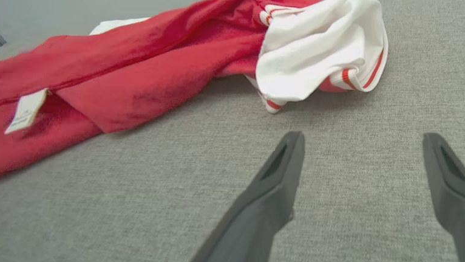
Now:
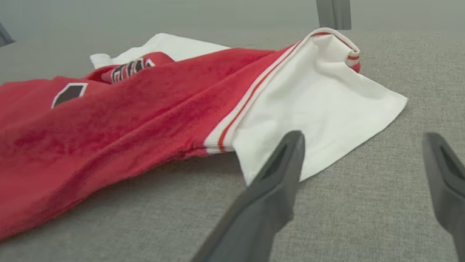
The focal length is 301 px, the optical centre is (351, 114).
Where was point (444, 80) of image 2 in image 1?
[449, 31]
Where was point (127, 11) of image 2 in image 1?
[116, 3]
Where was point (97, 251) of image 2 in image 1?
[79, 240]
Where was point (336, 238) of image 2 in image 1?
[336, 207]
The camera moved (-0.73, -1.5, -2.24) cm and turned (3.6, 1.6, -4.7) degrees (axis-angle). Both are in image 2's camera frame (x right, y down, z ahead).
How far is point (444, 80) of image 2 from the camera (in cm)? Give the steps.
In image 1: (449, 31)
Lens distortion: small
Without the rotation = (449, 31) rotated by (-3.6, -1.6, 4.7) degrees = (444, 59)
Parallax in y = 59 − 80 = -21 px
Pixels from centre = 59 − 114 = -55 px
Depth = (focal length × move down − pixels from centre × move ahead) ÷ parallax = (301 × (-1.5) − (-55) × (-2.24)) ÷ (-21) = (-451.5 − 123.2) ÷ (-21) = -574.7 ÷ (-21) = 27.4 cm
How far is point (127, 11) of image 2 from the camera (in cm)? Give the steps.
In image 1: (116, 3)
Lens distortion: too large to triangulate
Depth by eye ≈ 73.5 cm
